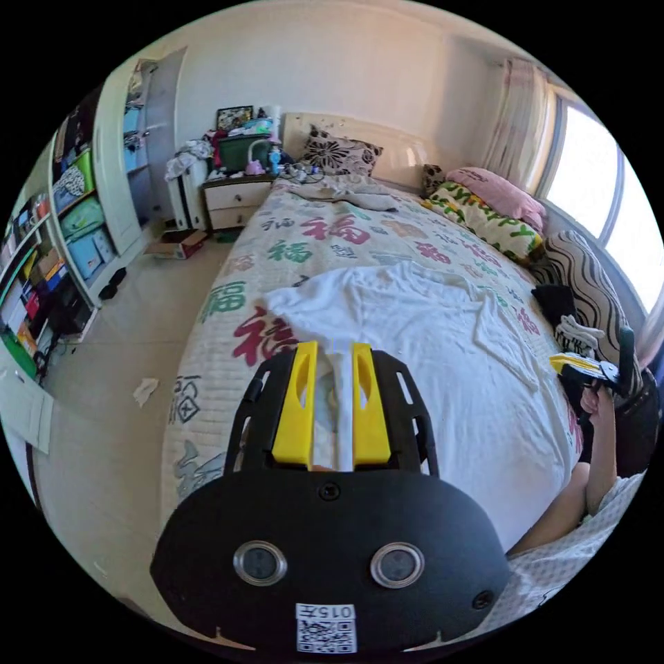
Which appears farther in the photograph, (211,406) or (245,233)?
(245,233)

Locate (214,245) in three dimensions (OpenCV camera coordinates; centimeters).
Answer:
(-95.3, -73.8, 126.8)

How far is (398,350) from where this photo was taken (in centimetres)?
27.5

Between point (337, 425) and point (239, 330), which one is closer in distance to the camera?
point (337, 425)

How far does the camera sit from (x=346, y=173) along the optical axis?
115.0 centimetres

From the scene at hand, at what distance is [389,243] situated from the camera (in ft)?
1.714

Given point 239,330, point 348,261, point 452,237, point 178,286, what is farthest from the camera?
point 178,286

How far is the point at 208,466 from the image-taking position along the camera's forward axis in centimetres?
14.6

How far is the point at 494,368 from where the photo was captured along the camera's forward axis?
0.280 metres

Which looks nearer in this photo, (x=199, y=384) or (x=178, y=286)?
(x=199, y=384)

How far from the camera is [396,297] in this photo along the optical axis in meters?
0.345

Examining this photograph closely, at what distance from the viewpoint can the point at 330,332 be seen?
253 mm

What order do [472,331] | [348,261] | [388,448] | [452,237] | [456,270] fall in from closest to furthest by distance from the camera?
[388,448] → [472,331] → [348,261] → [456,270] → [452,237]

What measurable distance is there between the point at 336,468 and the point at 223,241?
5.549 feet

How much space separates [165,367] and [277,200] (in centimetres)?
89.0

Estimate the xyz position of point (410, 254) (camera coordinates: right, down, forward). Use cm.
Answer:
(21.6, -23.7, 49.5)

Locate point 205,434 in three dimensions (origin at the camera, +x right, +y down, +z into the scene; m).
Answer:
(-0.140, 0.106, 0.168)

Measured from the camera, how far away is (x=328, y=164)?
110.1 centimetres

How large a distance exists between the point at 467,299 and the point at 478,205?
47.76 inches

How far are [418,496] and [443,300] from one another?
1.333 ft

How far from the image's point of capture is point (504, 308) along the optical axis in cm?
41.8

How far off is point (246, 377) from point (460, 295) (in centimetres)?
47.2

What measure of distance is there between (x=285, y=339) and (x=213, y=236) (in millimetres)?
1613
